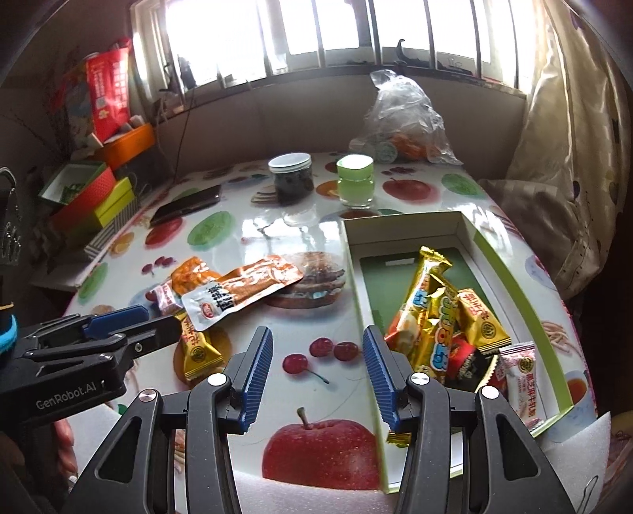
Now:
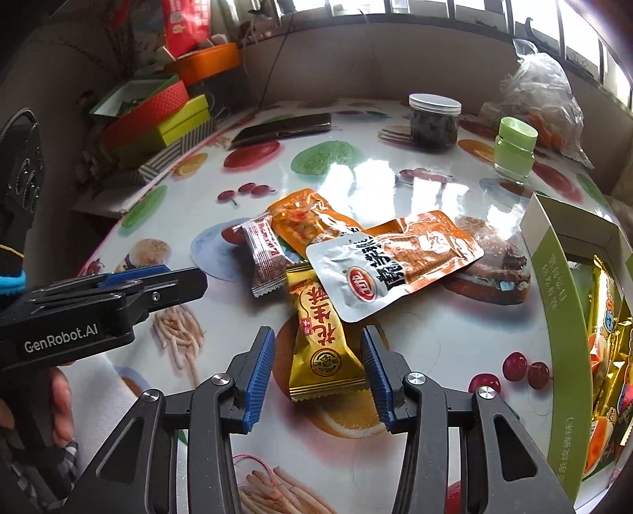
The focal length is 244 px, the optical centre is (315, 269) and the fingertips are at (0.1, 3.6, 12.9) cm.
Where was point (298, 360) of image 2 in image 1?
[186, 357]
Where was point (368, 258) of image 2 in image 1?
[213, 296]
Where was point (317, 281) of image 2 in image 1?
[186, 313]
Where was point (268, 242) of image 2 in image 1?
[167, 297]
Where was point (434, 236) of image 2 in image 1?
[261, 273]
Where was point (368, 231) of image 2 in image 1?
[220, 279]
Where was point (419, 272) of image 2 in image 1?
[243, 298]
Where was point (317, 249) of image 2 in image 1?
[187, 296]
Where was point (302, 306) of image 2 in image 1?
[183, 329]
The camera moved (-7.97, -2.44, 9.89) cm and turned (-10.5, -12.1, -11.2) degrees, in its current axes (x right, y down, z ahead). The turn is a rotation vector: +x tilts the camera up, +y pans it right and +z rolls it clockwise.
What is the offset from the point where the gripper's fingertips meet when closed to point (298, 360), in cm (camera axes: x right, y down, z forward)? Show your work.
In image 1: (186, 357)
Lens distortion: too large to triangulate
Depth by eye ≈ 11.2 cm
Right of the camera ≈ -0.8 cm
Down from the camera ≈ 4.4 cm
From the fingertips = (right, down, depth) - fingertips = (-0.8, 4.4, 11.2) - (0.1, 3.6, 12.9) = (-0.9, 0.8, -1.7) cm
Between the fingers? yes
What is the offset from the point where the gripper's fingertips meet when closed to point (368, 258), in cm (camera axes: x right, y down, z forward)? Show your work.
In image 1: (213, 296)
Lens distortion: too large to triangulate
Depth by eye ≈ 13.9 cm
Right of the camera = (x - centre x) * depth / focal length = (368 - 315) * 13.9 / 244 = 3.0 cm
Down from the camera = (y - centre y) * depth / focal length = (258 - 269) * 13.9 / 244 = -0.6 cm
From the fingertips = (right, down, depth) - fingertips = (3.0, -0.6, 13.9) - (0.1, 3.6, 12.9) = (2.9, -4.2, 1.0) cm
Between the fingers? no
